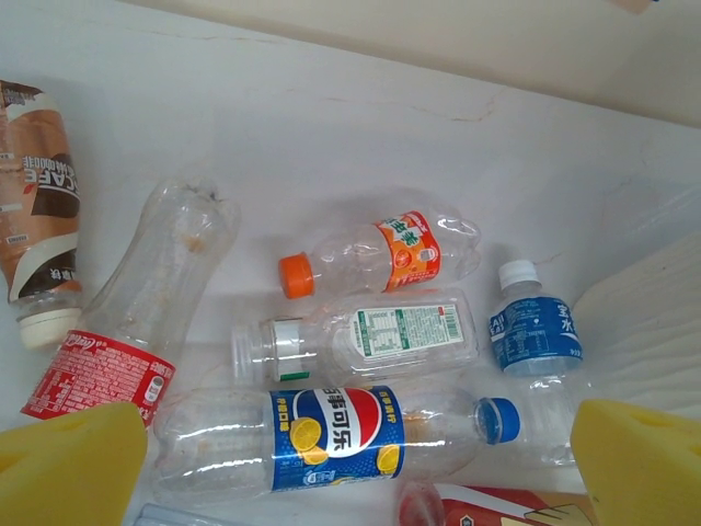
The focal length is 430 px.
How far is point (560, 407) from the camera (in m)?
0.34
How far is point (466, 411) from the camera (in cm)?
29.3
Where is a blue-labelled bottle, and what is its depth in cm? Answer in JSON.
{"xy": [337, 437], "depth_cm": 24.2}
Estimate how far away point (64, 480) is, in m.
0.07
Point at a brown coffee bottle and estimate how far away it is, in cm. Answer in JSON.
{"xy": [38, 209], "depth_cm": 25.2}
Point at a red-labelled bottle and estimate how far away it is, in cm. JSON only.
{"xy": [133, 318], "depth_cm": 23.8}
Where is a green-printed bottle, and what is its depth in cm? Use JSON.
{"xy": [362, 339], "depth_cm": 27.1}
